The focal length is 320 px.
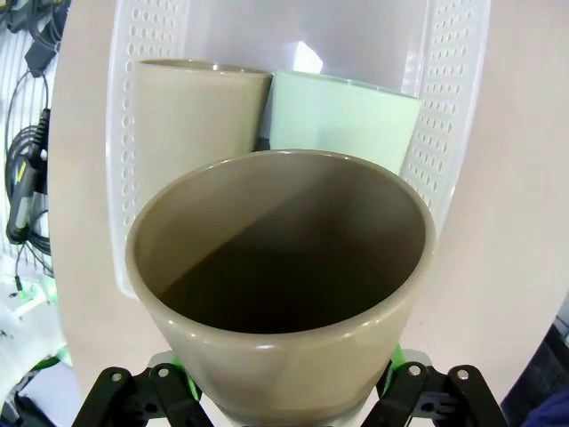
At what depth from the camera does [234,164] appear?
0.395 feet

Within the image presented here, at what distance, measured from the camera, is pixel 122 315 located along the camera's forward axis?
0.329m

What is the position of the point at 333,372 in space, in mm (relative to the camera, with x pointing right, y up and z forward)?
(12, -35, 72)

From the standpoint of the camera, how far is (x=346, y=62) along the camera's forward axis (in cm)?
22.4

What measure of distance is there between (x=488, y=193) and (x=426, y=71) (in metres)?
0.115

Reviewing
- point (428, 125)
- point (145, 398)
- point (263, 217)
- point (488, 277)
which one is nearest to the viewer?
point (145, 398)

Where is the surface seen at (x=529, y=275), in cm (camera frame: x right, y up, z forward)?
(24.3, -5.0, 25.4)

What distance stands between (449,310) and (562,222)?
149 millimetres

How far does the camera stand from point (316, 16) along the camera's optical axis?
21.5cm

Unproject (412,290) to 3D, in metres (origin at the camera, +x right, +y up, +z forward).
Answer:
(0.030, -0.015, 0.070)

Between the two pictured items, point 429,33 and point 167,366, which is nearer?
point 167,366

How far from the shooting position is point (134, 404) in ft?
0.301

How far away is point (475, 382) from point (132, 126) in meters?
0.225

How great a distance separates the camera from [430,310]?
0.279 m

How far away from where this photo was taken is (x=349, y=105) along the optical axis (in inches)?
6.05

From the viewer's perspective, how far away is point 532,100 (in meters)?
0.207

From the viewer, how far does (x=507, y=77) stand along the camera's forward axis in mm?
206

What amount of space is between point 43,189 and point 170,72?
0.474 metres

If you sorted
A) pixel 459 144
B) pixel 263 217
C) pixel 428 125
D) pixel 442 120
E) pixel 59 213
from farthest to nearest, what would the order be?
pixel 59 213, pixel 428 125, pixel 442 120, pixel 459 144, pixel 263 217

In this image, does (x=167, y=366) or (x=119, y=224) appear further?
(x=119, y=224)

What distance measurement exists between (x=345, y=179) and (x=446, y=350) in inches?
10.62

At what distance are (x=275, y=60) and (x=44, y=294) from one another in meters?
0.603

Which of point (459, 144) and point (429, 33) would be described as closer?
point (459, 144)
